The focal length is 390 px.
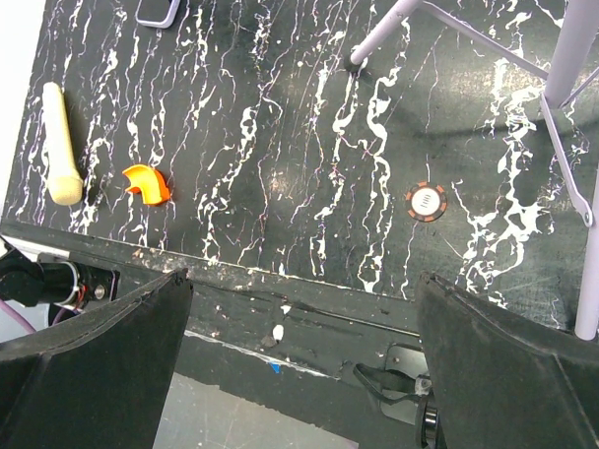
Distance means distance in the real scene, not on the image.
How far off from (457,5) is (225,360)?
47.2 cm

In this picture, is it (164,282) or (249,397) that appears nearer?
(164,282)

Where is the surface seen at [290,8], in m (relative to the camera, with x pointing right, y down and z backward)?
(-0.012, -0.275, -0.490)

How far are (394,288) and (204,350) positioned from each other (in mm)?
252

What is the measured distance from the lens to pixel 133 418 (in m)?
0.101

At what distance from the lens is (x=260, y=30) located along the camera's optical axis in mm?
507

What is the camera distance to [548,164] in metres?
0.340

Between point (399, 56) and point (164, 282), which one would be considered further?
point (399, 56)

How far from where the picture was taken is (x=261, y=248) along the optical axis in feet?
1.521

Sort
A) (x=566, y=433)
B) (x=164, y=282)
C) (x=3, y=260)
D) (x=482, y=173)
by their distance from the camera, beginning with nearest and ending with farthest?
(x=566, y=433), (x=164, y=282), (x=482, y=173), (x=3, y=260)

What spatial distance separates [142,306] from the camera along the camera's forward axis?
0.106 meters

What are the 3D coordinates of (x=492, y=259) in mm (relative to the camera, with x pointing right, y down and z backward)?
(177, 32, -351)

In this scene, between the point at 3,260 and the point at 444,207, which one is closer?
the point at 444,207

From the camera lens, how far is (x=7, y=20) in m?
0.747

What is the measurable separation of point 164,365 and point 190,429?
425 millimetres

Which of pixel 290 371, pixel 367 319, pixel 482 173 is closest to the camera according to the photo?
pixel 482 173

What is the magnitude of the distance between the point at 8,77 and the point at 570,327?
983mm

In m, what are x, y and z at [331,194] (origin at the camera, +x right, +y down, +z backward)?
(0.036, -0.033, -0.431)

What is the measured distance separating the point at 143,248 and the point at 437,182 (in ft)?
1.343

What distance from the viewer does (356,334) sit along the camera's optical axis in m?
0.403

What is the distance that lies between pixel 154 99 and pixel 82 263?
11.11 inches

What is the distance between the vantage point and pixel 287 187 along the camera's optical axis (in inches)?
18.04

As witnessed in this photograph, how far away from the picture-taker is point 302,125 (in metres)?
0.459
